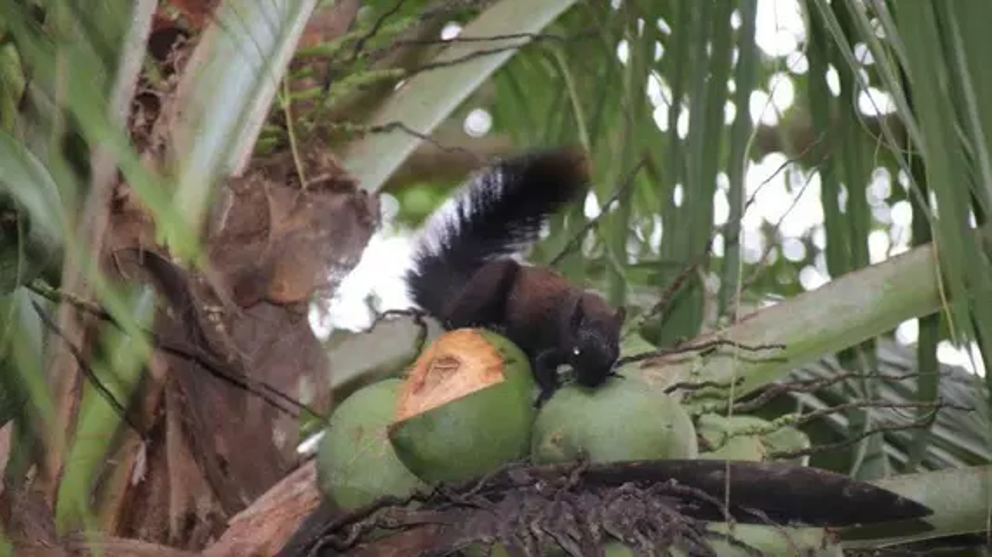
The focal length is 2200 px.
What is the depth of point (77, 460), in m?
2.03
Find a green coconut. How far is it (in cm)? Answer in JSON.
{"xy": [613, 425], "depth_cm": 184.5}
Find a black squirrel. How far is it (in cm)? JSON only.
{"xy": [509, 286], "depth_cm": 217.8}
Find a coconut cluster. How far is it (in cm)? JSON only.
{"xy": [505, 423], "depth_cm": 187.9}
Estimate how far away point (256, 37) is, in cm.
208.3
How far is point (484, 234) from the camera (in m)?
2.30
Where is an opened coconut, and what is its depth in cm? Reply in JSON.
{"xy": [465, 408], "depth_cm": 185.5}
